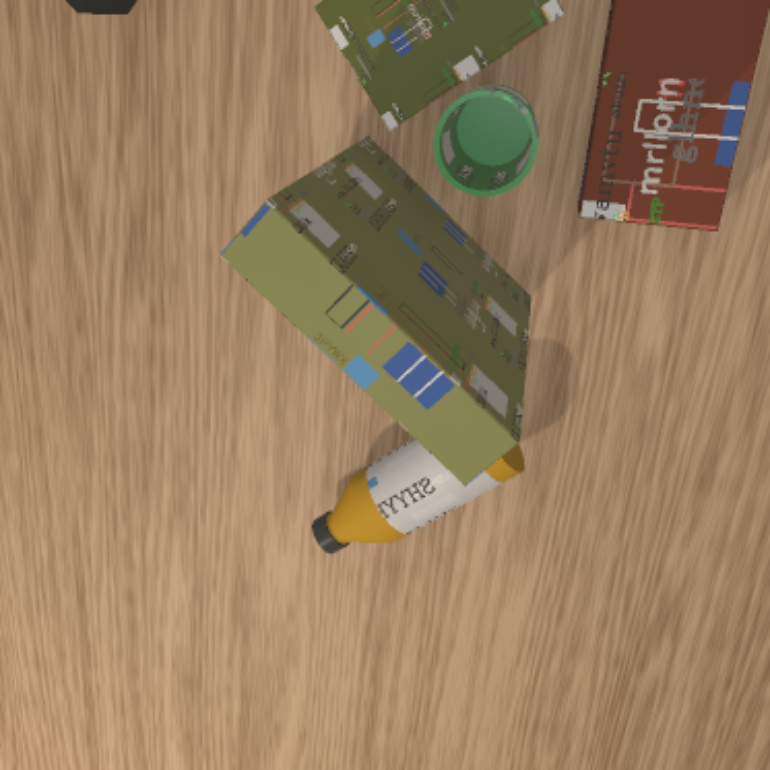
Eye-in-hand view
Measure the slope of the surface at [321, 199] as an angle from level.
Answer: 90 degrees
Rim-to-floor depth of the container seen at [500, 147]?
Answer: 7.5 cm
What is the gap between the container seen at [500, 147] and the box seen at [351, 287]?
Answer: 3.1 cm
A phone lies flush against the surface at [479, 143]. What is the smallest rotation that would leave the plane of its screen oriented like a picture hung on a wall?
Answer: 90 degrees
